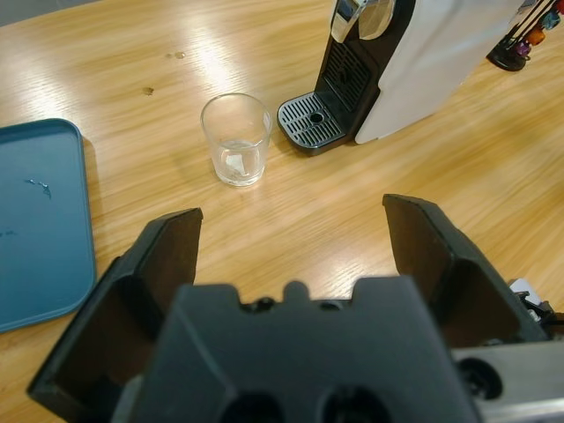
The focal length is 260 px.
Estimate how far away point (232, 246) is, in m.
0.307
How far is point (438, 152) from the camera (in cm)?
40.9
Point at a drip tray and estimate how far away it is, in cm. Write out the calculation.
Location: (306, 121)
Edges: (290, 99), (326, 148)
Apparent size = sqrt((326 - 290)^2 + (148 - 99)^2) = 61 px
Physical size: about 8.7 cm
Depth = focal length * physical size / apparent size = 260 * 8.7 / 61 = 37.1 cm
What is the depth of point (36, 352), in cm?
24.1
